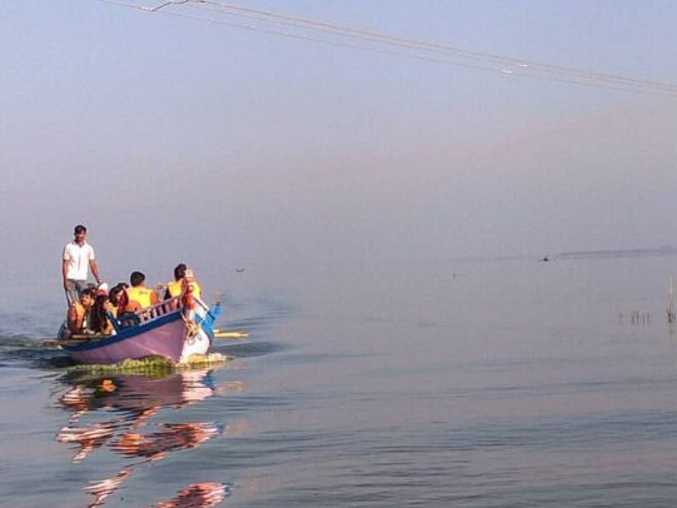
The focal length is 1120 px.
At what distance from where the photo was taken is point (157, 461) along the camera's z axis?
16.3m

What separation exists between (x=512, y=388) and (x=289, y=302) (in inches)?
1944

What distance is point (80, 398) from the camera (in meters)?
24.4

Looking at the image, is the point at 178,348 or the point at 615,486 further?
the point at 178,348

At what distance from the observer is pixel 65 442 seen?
18451 mm

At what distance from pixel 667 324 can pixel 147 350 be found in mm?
21661

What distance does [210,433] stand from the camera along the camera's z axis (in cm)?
1895

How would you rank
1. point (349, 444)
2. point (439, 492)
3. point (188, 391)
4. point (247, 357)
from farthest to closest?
point (247, 357)
point (188, 391)
point (349, 444)
point (439, 492)

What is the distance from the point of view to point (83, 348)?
29.4 m

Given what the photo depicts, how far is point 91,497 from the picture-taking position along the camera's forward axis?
45.8ft

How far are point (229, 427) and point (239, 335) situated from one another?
14021mm

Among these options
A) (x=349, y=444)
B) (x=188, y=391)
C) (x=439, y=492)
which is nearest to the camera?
(x=439, y=492)

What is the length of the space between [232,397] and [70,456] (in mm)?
7178

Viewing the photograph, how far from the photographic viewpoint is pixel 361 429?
19168 millimetres

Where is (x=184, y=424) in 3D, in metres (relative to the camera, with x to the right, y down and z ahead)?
(-2.72, 3.02, 19.94)

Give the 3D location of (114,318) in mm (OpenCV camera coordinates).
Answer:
(-5641, 1625, 28470)

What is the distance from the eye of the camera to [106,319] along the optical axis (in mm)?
29292

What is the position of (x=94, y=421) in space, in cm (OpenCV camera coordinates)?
(-448, 307, 2076)

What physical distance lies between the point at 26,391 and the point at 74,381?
70.5 inches

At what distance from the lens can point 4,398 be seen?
25124 mm

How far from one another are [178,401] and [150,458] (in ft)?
22.6

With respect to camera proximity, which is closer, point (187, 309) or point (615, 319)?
point (187, 309)

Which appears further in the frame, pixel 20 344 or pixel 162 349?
pixel 20 344
